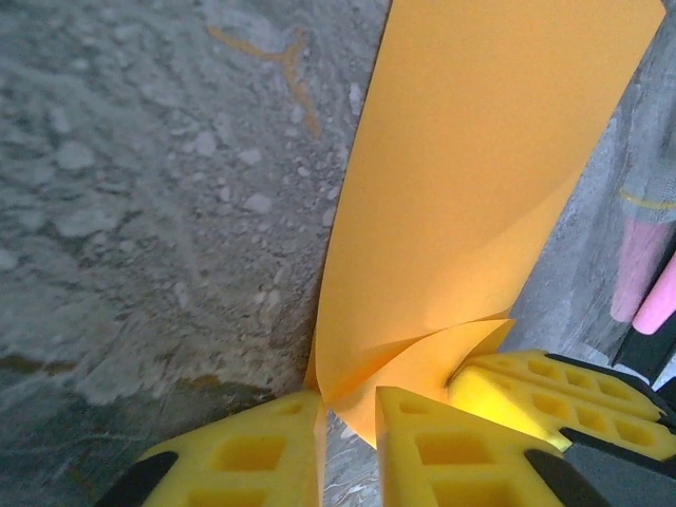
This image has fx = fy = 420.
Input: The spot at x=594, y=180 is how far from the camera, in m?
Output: Maybe 0.158 m.
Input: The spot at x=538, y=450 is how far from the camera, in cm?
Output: 6.2 cm.
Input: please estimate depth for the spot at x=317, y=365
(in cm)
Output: Close to 8.9 cm.
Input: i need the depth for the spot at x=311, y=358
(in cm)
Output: Roughly 8.8 cm from the viewpoint.
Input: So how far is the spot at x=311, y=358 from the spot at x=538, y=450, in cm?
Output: Close to 4.5 cm.
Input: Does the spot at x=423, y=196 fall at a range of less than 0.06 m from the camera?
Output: No
